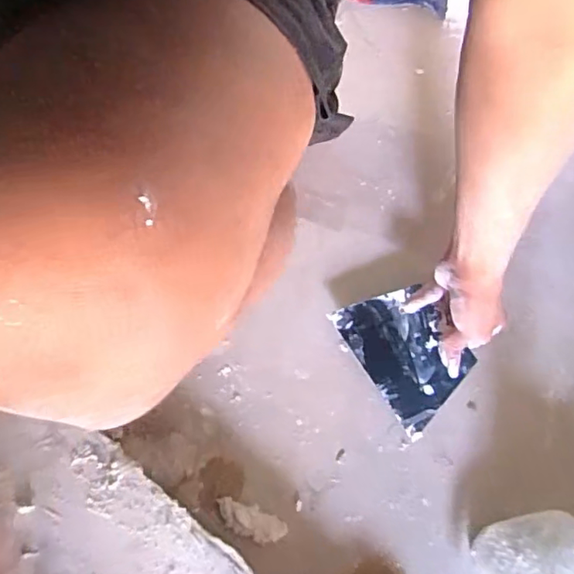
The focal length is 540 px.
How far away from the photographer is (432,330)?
544mm

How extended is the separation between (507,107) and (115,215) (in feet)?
0.84

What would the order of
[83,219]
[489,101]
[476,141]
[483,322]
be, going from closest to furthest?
[83,219] → [489,101] → [476,141] → [483,322]

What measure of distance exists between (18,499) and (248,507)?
0.660 ft

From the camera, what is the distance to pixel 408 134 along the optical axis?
0.61 metres

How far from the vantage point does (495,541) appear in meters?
0.50

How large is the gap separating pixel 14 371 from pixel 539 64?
28.4 cm

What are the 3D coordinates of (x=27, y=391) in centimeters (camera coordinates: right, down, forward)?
(-7.9, 3.2, 16.6)

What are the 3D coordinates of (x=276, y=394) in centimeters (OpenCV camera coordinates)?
(-1.1, 10.7, 55.0)

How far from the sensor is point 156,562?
1.544 feet

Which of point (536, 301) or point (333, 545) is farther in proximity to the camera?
point (536, 301)

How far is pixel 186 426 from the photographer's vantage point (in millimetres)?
542

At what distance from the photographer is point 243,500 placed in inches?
20.45

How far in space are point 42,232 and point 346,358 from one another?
1.413 ft

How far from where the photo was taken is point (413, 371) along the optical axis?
1.777 ft

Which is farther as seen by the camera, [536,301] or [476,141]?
[536,301]

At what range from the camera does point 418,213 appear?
1.895ft

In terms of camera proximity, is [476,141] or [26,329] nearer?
[26,329]

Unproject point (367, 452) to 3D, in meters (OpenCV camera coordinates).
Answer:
(0.077, 0.158, 0.533)

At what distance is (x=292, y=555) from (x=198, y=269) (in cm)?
41.4

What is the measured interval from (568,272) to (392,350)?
0.715 feet

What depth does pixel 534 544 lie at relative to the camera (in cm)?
48.3

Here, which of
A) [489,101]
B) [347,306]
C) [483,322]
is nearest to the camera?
[489,101]
